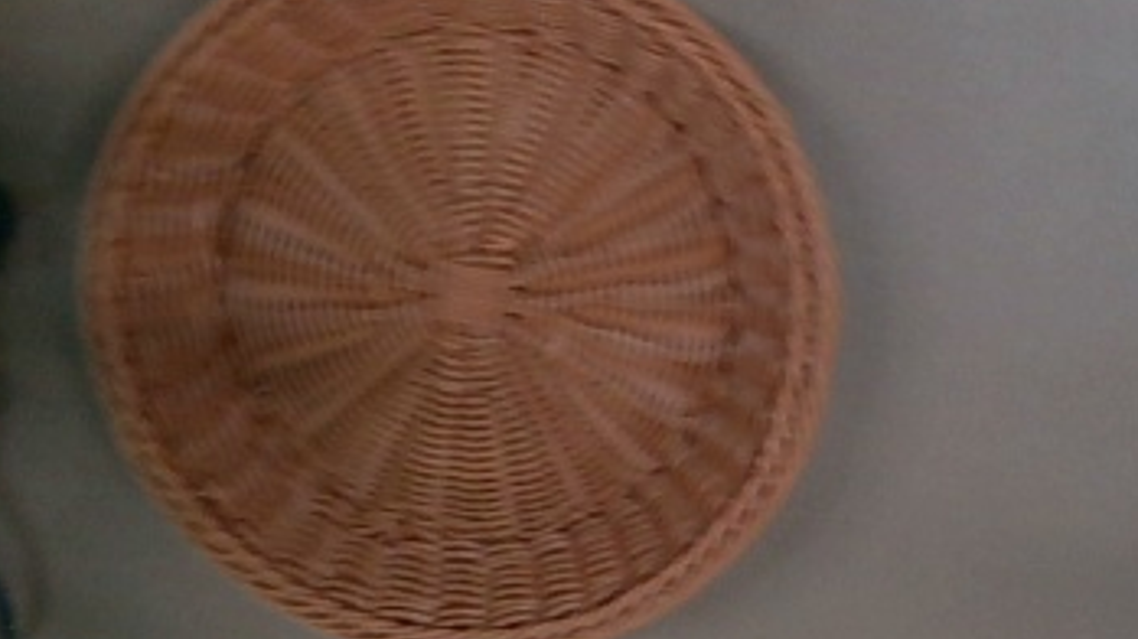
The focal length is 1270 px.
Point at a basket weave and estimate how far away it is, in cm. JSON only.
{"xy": [467, 295], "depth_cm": 53.2}
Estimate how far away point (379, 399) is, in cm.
54.0
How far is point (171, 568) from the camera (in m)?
0.571
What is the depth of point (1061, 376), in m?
0.547
